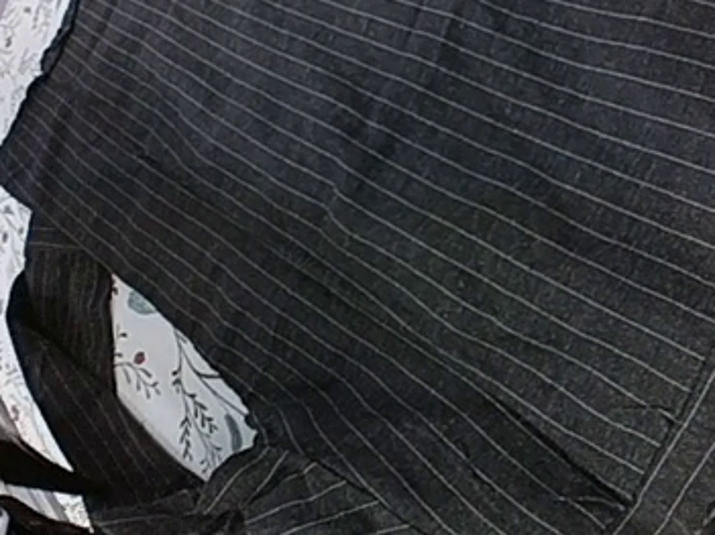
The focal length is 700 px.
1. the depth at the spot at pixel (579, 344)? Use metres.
roughly 0.225 metres
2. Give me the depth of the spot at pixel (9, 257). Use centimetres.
roughly 53.3 centimetres
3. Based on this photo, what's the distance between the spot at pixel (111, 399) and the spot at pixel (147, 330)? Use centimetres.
roughly 5.7 centimetres
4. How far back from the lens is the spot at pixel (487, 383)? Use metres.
roughly 0.252 metres
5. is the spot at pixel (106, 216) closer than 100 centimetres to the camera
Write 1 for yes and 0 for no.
1
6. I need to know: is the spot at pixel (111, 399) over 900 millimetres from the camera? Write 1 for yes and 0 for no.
0
